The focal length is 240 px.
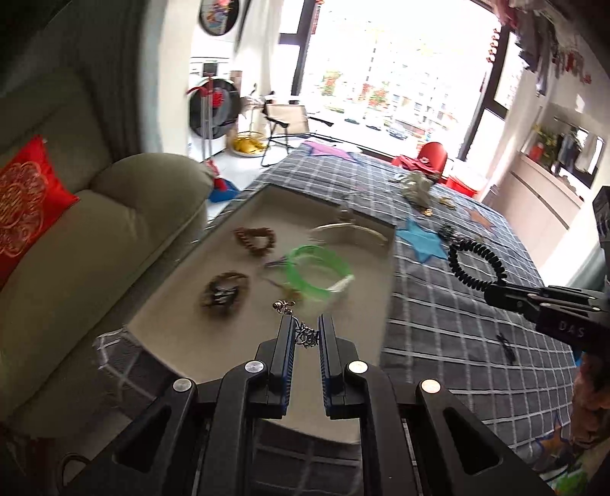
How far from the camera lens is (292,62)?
1.612 metres

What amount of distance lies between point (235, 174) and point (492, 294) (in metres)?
1.783

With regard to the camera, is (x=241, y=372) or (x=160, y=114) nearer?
(x=241, y=372)

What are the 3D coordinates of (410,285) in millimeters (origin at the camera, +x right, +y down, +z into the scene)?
(138, 33, 294)

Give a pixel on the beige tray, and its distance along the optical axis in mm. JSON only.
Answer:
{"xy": [179, 305], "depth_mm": 210}

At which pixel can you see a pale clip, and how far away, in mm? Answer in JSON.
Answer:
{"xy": [351, 229], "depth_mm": 312}

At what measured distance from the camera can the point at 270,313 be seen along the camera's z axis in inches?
8.96

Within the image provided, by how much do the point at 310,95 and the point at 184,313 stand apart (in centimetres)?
235.4

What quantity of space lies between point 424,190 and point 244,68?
2.043 m

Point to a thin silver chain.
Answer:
(305, 336)

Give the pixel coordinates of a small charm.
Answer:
[283, 305]

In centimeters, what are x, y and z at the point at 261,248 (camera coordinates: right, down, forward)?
(-5.4, -1.5, 27.4)

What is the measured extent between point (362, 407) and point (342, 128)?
94.97 inches

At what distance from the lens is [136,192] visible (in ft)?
1.500

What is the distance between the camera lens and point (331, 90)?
1.801m

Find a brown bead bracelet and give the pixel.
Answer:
(254, 240)

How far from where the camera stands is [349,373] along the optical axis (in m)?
0.076

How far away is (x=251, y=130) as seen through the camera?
76.55 inches

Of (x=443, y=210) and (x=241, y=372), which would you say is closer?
(x=241, y=372)

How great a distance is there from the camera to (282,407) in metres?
0.067

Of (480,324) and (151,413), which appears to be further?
(480,324)

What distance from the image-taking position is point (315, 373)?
19.2 centimetres

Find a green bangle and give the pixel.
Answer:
(318, 273)
